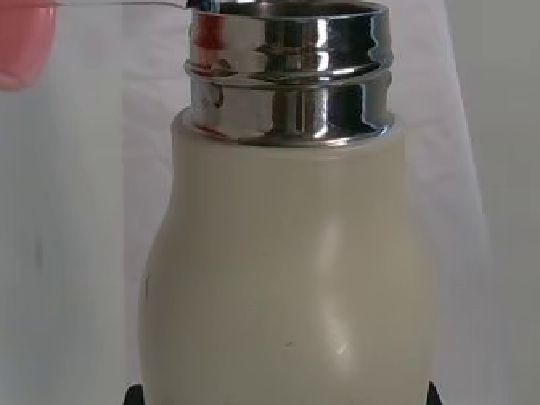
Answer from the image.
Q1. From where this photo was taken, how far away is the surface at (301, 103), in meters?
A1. 0.118 meters

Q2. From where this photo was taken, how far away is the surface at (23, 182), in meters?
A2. 0.323 meters

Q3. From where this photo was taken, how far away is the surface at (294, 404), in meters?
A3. 0.130 meters

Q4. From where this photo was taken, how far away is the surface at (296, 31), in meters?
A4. 0.115 meters

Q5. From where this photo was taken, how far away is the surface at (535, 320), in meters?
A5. 0.760 meters

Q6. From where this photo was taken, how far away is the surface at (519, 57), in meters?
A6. 0.851 meters

